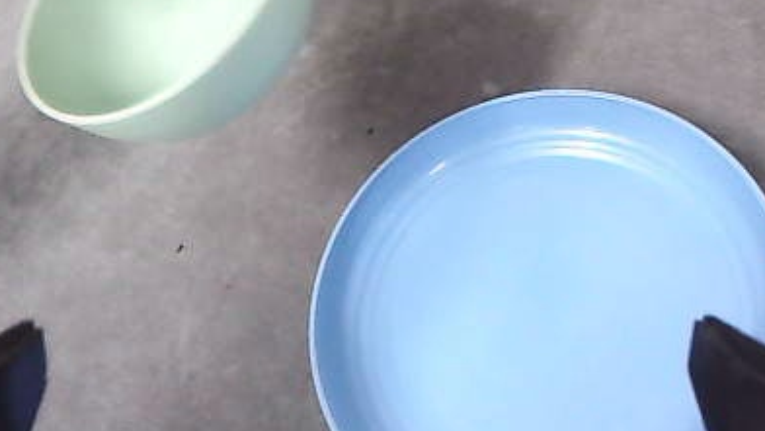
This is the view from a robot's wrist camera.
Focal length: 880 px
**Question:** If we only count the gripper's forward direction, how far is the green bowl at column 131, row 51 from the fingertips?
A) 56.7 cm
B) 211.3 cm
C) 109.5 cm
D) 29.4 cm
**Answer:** D

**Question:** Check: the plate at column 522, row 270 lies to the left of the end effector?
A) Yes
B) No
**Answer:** B

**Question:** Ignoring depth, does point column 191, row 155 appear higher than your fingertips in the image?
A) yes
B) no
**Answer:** A

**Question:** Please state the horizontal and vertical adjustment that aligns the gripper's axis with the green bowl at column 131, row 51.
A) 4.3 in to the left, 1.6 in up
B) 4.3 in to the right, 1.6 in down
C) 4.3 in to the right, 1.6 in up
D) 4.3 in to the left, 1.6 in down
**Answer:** D

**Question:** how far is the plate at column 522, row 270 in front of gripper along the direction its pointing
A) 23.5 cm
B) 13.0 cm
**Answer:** A

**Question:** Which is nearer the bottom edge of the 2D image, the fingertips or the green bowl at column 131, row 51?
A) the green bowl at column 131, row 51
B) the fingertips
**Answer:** B

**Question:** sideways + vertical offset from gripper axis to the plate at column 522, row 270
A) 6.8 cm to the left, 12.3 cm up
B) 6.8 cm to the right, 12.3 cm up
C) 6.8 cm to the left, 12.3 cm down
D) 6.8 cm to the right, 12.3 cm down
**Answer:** D

